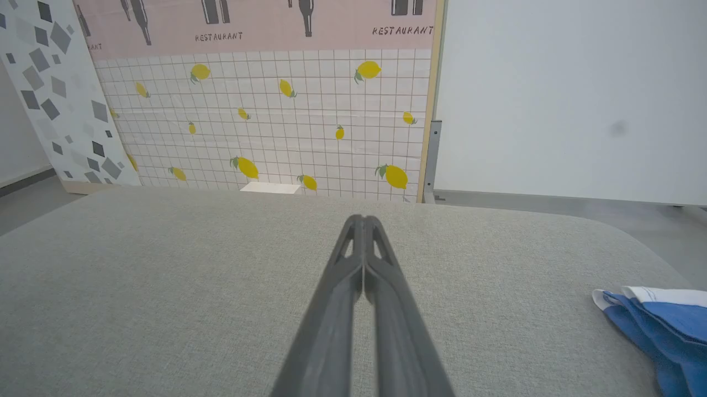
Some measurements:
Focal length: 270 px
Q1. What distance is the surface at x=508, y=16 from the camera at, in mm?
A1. ~856 millimetres.

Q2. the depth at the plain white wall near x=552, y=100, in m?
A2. ~0.939 metres.

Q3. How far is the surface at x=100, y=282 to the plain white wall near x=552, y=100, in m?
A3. ~1.252 metres.

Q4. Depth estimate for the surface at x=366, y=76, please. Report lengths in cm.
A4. ~84.3 centimetres.

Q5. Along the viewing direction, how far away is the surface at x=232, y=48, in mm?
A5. ~872 millimetres.

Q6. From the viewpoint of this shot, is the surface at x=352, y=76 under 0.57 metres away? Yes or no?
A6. No.

